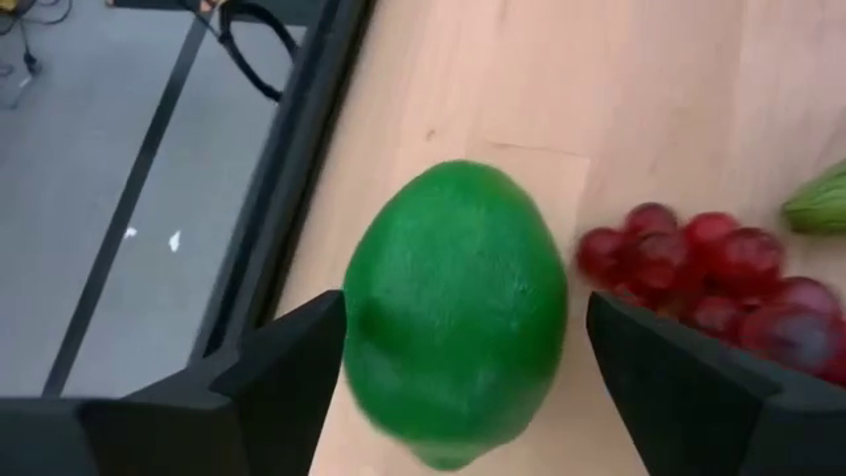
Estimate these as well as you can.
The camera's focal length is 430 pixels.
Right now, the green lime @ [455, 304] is 0.015 m from the gripper tips.
